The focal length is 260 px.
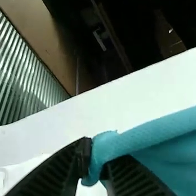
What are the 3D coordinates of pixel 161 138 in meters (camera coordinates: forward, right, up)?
(0.119, 0.030, -0.019)

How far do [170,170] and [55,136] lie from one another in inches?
17.16

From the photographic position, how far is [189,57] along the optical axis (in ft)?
1.82

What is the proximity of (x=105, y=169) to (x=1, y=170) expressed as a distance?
302 millimetres

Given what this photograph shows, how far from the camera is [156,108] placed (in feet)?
1.63

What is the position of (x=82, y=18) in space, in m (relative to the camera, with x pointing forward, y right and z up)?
(1.651, -0.099, 0.504)

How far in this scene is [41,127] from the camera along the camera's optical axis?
584 mm

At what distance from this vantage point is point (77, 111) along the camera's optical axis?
574mm

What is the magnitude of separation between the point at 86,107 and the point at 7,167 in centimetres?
23.7

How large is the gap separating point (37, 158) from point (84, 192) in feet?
0.32

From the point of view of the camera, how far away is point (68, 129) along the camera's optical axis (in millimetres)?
547

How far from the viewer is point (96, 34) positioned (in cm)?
169.4

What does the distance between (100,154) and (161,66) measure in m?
0.48

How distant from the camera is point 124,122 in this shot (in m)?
0.50

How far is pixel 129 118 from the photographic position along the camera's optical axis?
1.657 feet

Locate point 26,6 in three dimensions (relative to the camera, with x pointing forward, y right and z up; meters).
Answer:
(1.146, -0.313, 0.402)

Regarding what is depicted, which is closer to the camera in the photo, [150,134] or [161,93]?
[150,134]

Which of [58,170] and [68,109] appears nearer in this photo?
[58,170]

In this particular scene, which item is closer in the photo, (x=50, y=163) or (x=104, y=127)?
(x=50, y=163)

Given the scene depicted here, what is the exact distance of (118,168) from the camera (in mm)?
107

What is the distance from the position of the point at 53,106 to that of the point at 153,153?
50.3 cm
